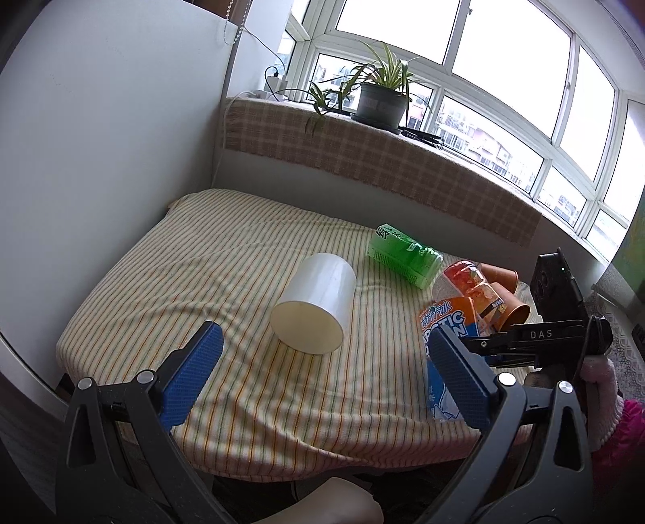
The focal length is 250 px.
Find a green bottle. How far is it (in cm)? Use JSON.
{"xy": [417, 263], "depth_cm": 35.6}
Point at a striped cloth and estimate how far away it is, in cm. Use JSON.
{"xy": [276, 412], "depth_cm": 18.0}
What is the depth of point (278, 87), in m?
0.628
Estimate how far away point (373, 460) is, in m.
0.174
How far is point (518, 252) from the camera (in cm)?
59.9
